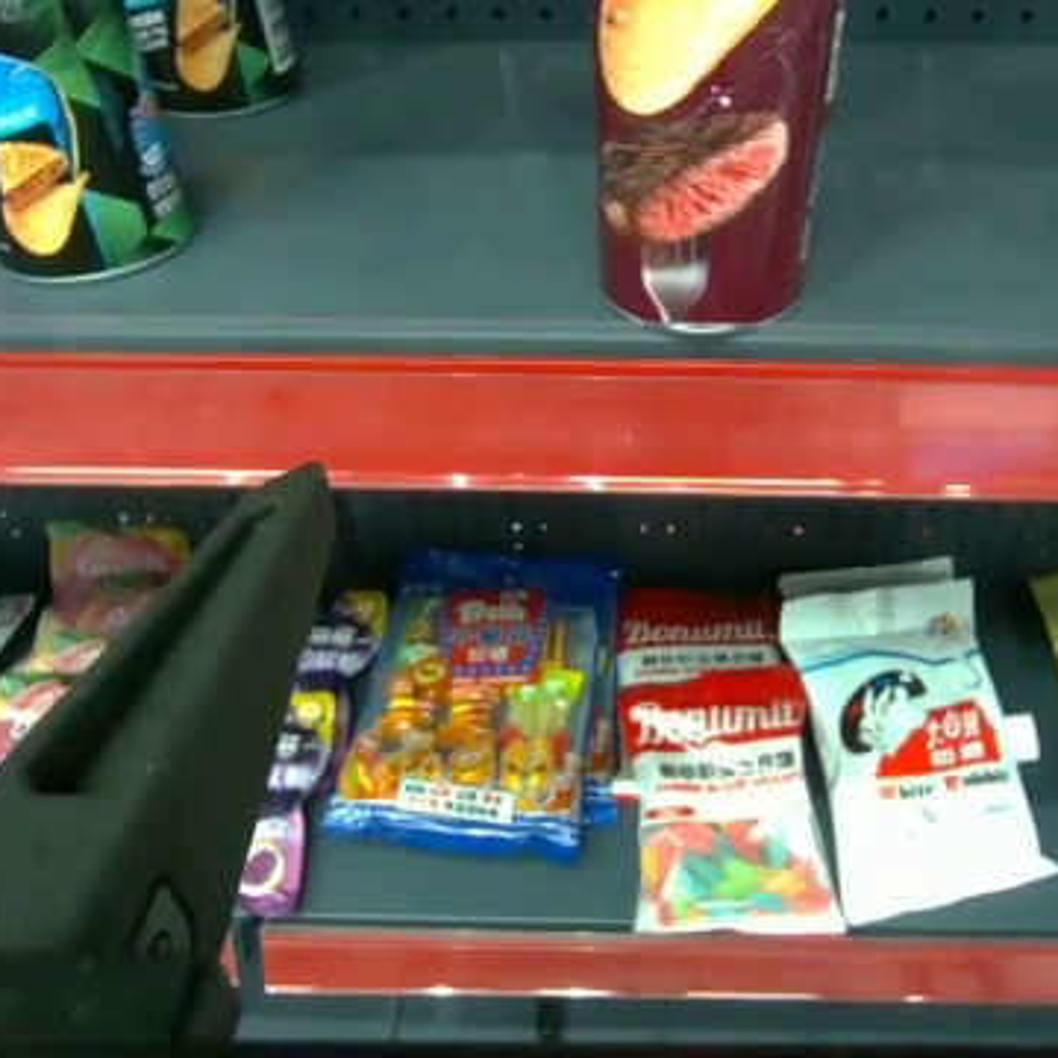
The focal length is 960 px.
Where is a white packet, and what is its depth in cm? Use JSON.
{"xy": [938, 836], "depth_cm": 59.6}
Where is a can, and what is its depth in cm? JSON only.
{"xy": [715, 69], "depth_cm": 23.4}
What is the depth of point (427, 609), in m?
0.705
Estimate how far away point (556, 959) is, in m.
0.578
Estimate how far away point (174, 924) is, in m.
0.080
